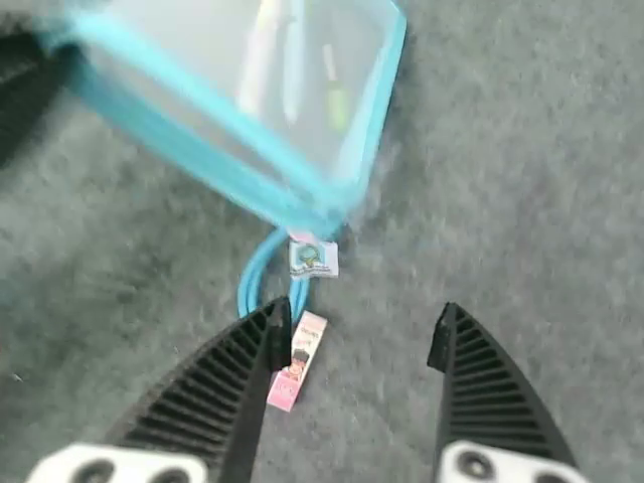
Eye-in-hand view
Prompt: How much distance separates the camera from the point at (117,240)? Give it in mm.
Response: 282 millimeters.

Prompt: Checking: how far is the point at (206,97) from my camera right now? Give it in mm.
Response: 170 millimeters.

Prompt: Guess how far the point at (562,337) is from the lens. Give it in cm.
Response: 32.1 centimeters.

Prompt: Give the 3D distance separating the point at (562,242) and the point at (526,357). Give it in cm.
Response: 8.8 centimeters.

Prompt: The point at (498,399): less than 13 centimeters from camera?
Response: Yes.

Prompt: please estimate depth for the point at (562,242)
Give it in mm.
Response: 331 millimeters.

